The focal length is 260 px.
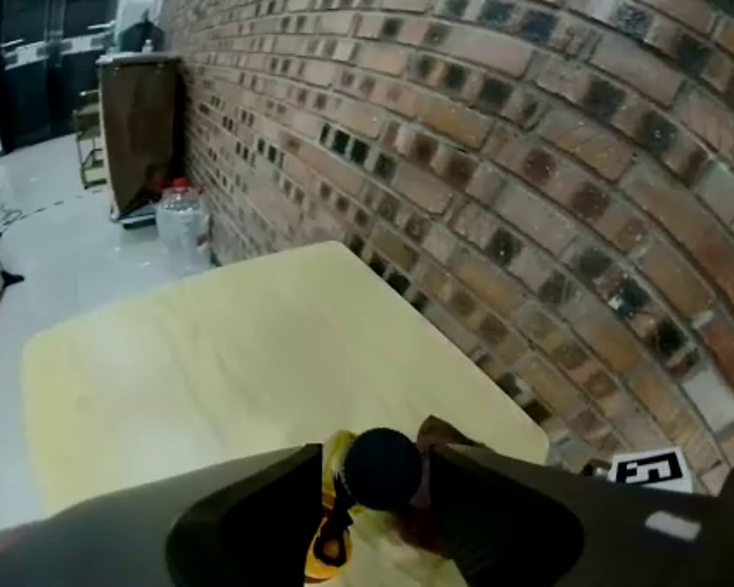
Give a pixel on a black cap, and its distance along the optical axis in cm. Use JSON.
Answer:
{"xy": [379, 468], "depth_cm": 8.6}

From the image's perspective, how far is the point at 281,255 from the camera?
0.497 metres

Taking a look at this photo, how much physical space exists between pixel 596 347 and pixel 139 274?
1.821 meters

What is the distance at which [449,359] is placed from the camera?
1.421 feet

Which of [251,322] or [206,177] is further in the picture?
[206,177]

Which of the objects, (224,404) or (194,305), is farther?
(194,305)

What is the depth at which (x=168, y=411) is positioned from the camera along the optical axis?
233mm

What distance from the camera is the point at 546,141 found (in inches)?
10.80

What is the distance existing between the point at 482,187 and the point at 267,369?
1.294 ft

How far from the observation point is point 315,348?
365 millimetres

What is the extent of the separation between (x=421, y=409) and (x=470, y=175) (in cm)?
35.2

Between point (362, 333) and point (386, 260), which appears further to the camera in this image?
point (386, 260)

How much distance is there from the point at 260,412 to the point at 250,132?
880mm

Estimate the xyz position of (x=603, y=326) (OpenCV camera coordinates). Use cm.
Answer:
(32.2, 3.7, 27.9)

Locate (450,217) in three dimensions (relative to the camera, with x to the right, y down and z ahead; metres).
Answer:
(0.134, -0.125, 0.405)

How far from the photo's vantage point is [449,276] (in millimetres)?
438

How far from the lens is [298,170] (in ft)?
2.114

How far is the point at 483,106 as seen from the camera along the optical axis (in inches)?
12.35
